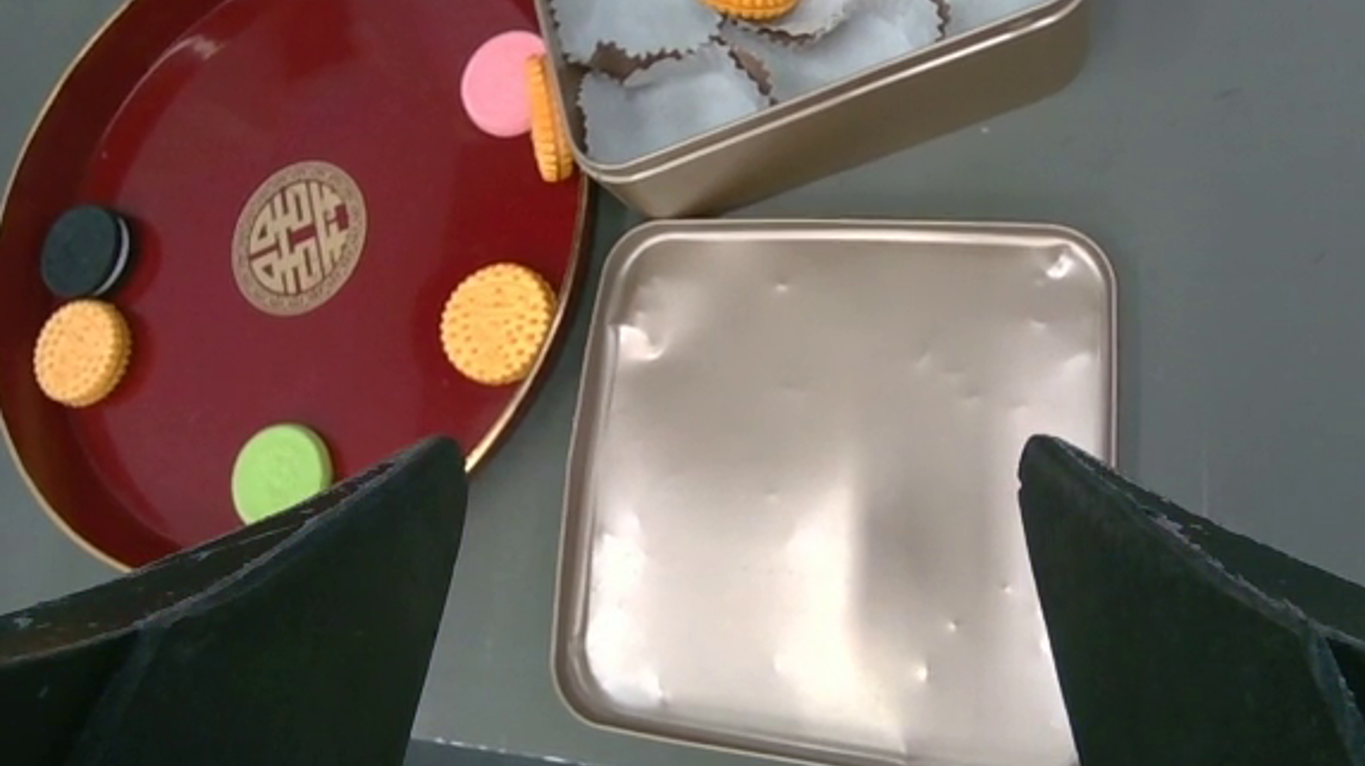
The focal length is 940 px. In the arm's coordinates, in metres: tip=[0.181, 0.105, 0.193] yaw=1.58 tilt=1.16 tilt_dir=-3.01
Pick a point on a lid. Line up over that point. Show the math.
Lid: pixel (836, 588)
Spot straight below the gripper: (894, 529)
Gap right in the image ≈ -0.020 m
Gap up in the image ≈ -0.020 m
Image right, in the arm's axes = (cos(yaw), sin(yaw)) = (cos(1.58), sin(1.58)) = (-0.009, 1.000)
Image up, in the arm's axes = (-sin(yaw), cos(yaw)) = (-1.000, -0.009)
Move = gap right × image right + gap up × image up = -0.020 × (-0.009, 1.000) + (-0.020) × (-1.000, -0.009) = (0.020, -0.020) m
New position = tip + move = (0.181, 0.105) + (0.020, -0.020) = (0.201, 0.085) m
Distance to move = √(0.020² + (-0.020)²) = 0.028 m
Lined up already (within 0.02 m)? 0.028 ≥ 0.02, so no
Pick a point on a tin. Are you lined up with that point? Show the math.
Tin: pixel (836, 146)
Spot straight below the gripper: (894, 529)
Gap right in the image ≈ -0.012 m
Gap up in the image ≈ 0.132 m
Image right, in the arm's axes = (cos(yaw), sin(yaw)) = (cos(1.58), sin(1.58)) = (-0.009, 1.000)
Image up, in the arm's axes = (-sin(yaw), cos(yaw)) = (-1.000, -0.009)
Move = gap right × image right + gap up × image up = -0.012 × (-0.009, 1.000) + 0.132 × (-1.000, -0.009) = (-0.132, -0.013) m
New position = tip + move = (0.181, 0.105) + (-0.132, -0.013) = (0.049, 0.092) m
Distance to move = √((-0.132)² + (-0.013)²) = 0.133 m
Lined up (within 0.02 m)? 0.133 ≥ 0.02, so no
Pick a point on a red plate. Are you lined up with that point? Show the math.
Red plate: pixel (242, 17)
Spot straight below the gripper: (894, 529)
Gap right in the image ≈ -0.306 m
Gap up in the image ≈ 0.247 m
Image right, in the arm's axes = (cos(yaw), sin(yaw)) = (cos(1.58), sin(1.58)) = (-0.009, 1.000)
Image up, in the arm's axes = (-sin(yaw), cos(yaw)) = (-1.000, -0.009)
Move = gap right × image right + gap up × image up = -0.306 × (-0.009, 1.000) + 0.247 × (-1.000, -0.009) = (-0.244, -0.308) m
New position = tip + move = (0.181, 0.105) + (-0.244, -0.308) = (-0.063, -0.203) m
Distance to move = √((-0.244)² + (-0.308)²) = 0.393 m
Lined up (within 0.02 m)? 0.393 ≥ 0.02, so no
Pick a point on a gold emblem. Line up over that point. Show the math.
Gold emblem: pixel (299, 237)
Spot straight below the gripper: (894, 529)
Gap right in the image ≈ -0.258 m
Gap up in the image ≈ 0.129 m
Image right, in the arm's axes = (cos(yaw), sin(yaw)) = (cos(1.58), sin(1.58)) = (-0.009, 1.000)
Image up, in the arm's axes = (-sin(yaw), cos(yaw)) = (-1.000, -0.009)
Move = gap right × image right + gap up × image up = -0.258 × (-0.009, 1.000) + 0.129 × (-1.000, -0.009) = (-0.127, -0.259) m
New position = tip + move = (0.181, 0.105) + (-0.127, -0.259) = (0.054, -0.154) m
Distance to move = √((-0.127)² + (-0.259)²) = 0.288 m
Lined up already (within 0.02 m)? 0.288 ≥ 0.02, so no
